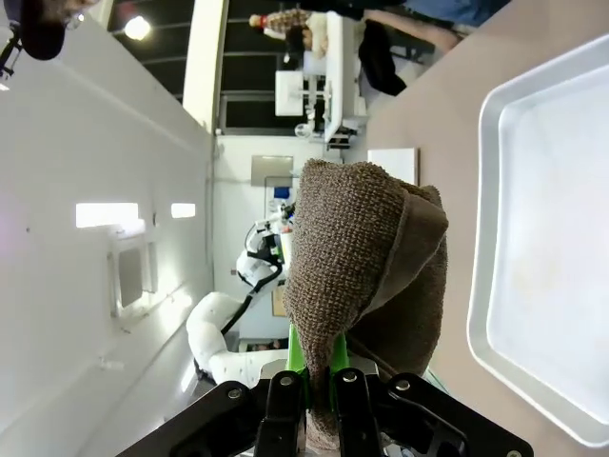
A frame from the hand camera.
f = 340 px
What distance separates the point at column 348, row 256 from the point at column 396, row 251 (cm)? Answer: 1.7 cm
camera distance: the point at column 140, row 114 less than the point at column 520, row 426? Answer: no
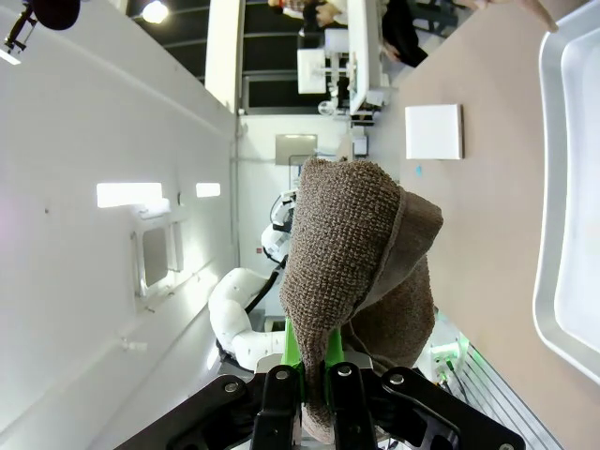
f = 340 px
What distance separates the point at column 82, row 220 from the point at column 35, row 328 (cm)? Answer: 77.6 cm
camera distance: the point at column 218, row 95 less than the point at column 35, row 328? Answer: no
